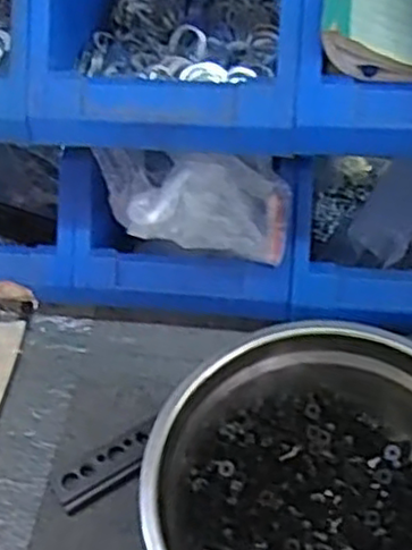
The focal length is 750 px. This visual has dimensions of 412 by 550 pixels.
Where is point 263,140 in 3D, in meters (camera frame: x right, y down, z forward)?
(0.033, -0.077, 0.431)

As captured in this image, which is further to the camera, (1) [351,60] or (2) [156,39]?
(2) [156,39]

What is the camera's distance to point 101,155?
1.692 ft

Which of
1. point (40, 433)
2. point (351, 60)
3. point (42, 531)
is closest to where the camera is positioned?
point (351, 60)

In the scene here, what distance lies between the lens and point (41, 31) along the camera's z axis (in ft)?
1.41

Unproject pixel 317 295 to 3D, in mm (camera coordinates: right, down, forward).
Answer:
(76, 14, 517)

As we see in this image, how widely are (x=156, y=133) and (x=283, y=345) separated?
144 millimetres

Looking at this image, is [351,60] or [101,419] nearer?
[351,60]

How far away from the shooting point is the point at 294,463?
44.4 centimetres

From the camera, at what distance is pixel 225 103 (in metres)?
0.42

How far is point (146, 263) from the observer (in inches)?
21.20

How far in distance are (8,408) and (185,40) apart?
0.910 ft

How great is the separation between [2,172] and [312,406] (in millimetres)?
346

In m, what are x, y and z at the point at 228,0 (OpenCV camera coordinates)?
(0.015, -0.188, 0.523)

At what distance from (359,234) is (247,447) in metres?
0.17

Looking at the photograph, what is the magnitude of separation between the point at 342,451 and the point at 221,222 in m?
0.16

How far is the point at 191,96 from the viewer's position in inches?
16.62

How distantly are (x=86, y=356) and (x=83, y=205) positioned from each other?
0.11 metres

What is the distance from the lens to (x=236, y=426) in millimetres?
450

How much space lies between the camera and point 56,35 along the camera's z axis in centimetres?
44.0

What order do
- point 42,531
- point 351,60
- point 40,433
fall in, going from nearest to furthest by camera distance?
point 351,60 → point 42,531 → point 40,433

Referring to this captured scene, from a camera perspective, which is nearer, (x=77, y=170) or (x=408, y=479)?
(x=408, y=479)

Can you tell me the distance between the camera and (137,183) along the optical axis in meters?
0.50
